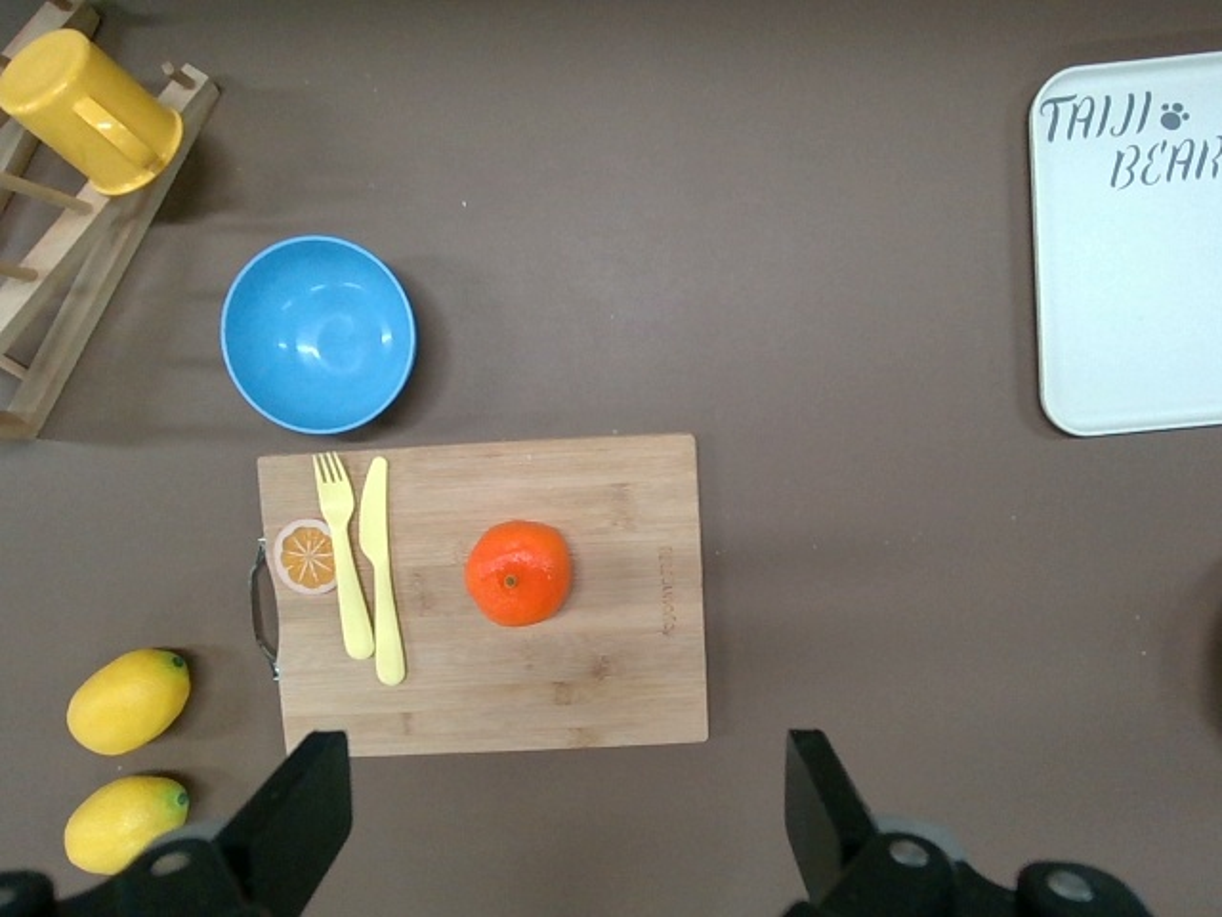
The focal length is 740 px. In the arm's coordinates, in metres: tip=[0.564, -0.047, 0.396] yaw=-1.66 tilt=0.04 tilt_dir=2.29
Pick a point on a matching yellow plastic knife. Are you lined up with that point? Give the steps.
Matching yellow plastic knife: pixel (375, 533)
Going straight down, the gripper lands at: (618, 488)
Error right in the picture ~ -0.183 m
Error up in the picture ~ -0.030 m
Picture right, in the arm's axes = (cos(yaw), sin(yaw)) = (cos(-1.66), sin(-1.66)) = (-0.089, -0.996)
Picture up, in the arm's axes = (-sin(yaw), cos(yaw)) = (0.996, -0.089)
Move = error right * picture right + error up * picture up = -0.183 * (-0.089, -0.996) + (-0.030) * (0.996, -0.089) = (-0.014, 0.185) m
Target = tip + move = (0.564, -0.047) + (-0.014, 0.185) = (0.550, 0.138) m
Length of the move = sqrt((-0.014)**2 + 0.185**2) = 0.186 m
Lined up (within 0.02 m)? 0.186 >= 0.02, so no
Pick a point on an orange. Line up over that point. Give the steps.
Orange: pixel (520, 568)
Going straight down, the gripper lands at: (618, 488)
Error right in the picture ~ -0.065 m
Error up in the picture ~ -0.044 m
Picture right, in the arm's axes = (cos(yaw), sin(yaw)) = (cos(-1.66), sin(-1.66)) = (-0.089, -0.996)
Picture up, in the arm's axes = (-sin(yaw), cos(yaw)) = (0.996, -0.089)
Move = error right * picture right + error up * picture up = -0.065 * (-0.089, -0.996) + (-0.044) * (0.996, -0.089) = (-0.038, 0.069) m
Target = tip + move = (0.564, -0.047) + (-0.038, 0.069) = (0.526, 0.022) m
Length of the move = sqrt((-0.038)**2 + 0.069**2) = 0.079 m
Lined up before the move (within 0.02 m)? 0.079 >= 0.02, so no
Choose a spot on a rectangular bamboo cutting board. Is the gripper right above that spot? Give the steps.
Rectangular bamboo cutting board: pixel (608, 673)
Going straight down, the gripper lands at: (618, 488)
Error right in the picture ~ -0.011 m
Error up in the picture ~ -0.143 m
Picture right, in the arm's axes = (cos(yaw), sin(yaw)) = (cos(-1.66), sin(-1.66)) = (-0.089, -0.996)
Picture up, in the arm's axes = (-sin(yaw), cos(yaw)) = (0.996, -0.089)
Move = error right * picture right + error up * picture up = -0.011 * (-0.089, -0.996) + (-0.143) * (0.996, -0.089) = (-0.141, 0.024) m
Target = tip + move = (0.564, -0.047) + (-0.141, 0.024) = (0.423, -0.023) m
Length of the move = sqrt((-0.141)**2 + 0.024**2) = 0.143 m
Lined up (within 0.02 m)? 0.143 >= 0.02, so no
